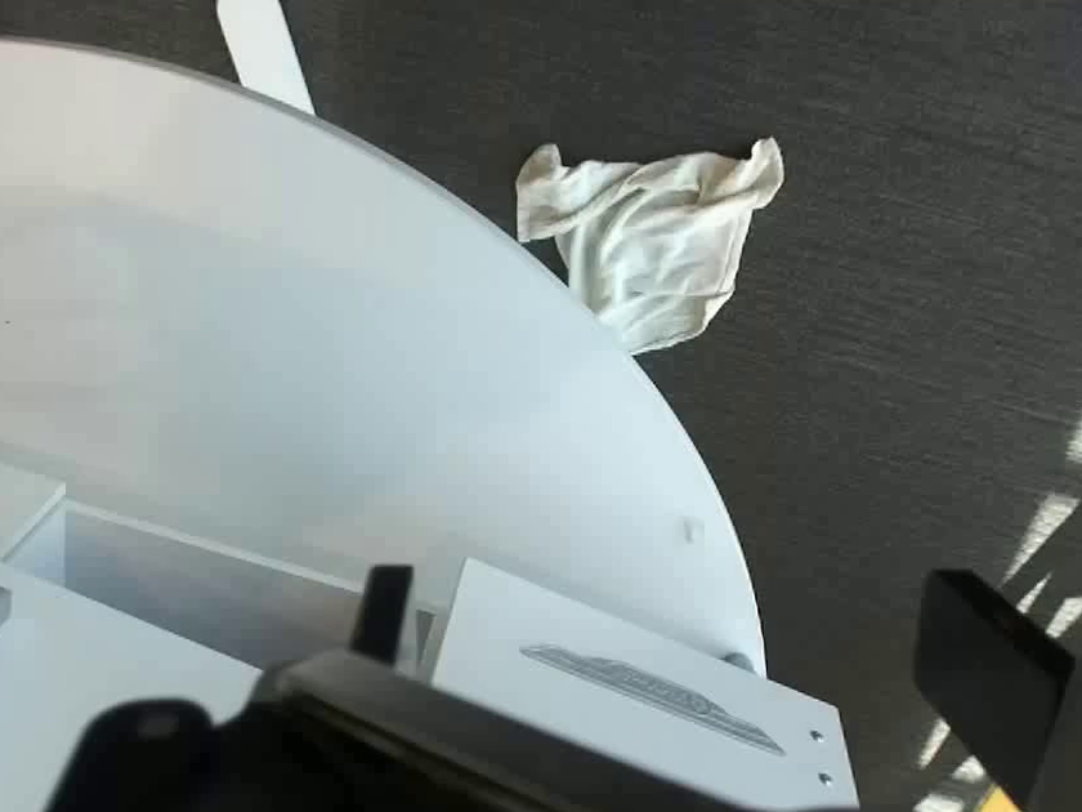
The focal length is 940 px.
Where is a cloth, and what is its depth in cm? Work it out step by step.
Position in the image: (645, 223)
Endpoints: (649, 164), (653, 348)
Size in pixels = sqrt((653 - 649)**2 + (348 - 164)**2) = 184 px
Actual size ~ 25.2 cm
Distance from the camera = focal length * actual size / size in pixels = 940 * 25.2 / 184 = 128.7 cm
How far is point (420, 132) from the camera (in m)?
1.237
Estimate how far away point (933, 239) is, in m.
1.210
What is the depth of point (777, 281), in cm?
126.8
